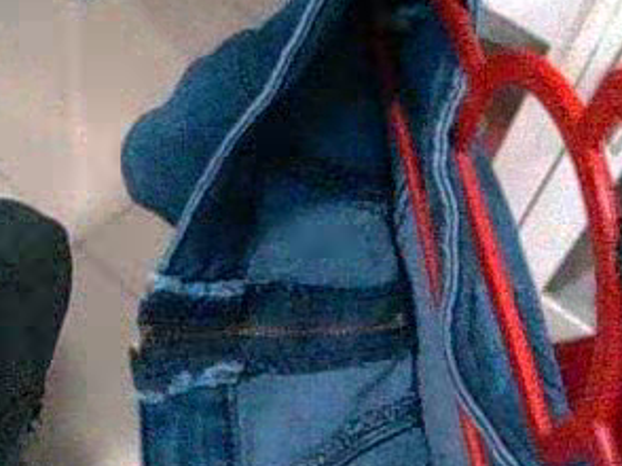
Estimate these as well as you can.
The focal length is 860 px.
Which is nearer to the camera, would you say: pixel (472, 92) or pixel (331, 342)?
Pixel (472, 92)
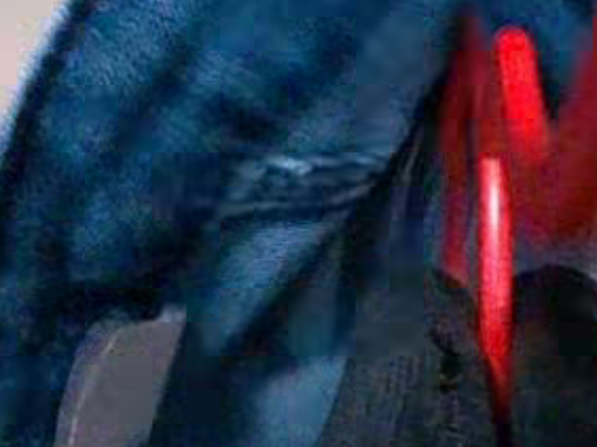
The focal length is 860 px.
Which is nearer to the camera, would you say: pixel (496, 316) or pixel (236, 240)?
Pixel (496, 316)
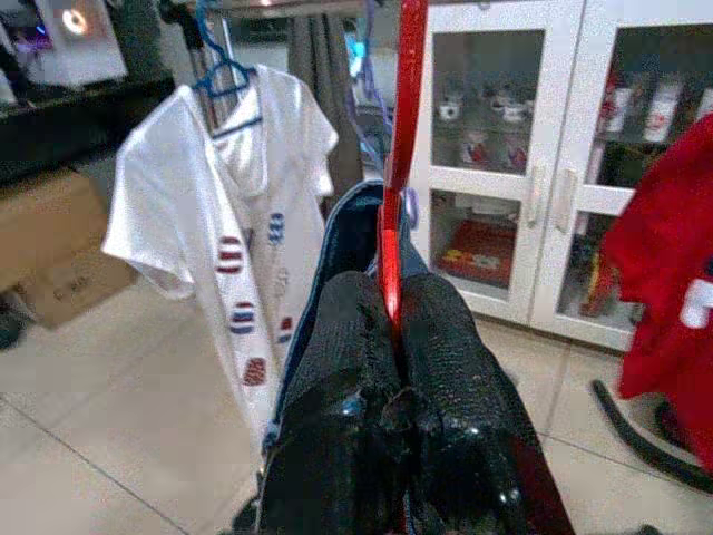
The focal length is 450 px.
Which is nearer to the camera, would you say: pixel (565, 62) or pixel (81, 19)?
Pixel (565, 62)
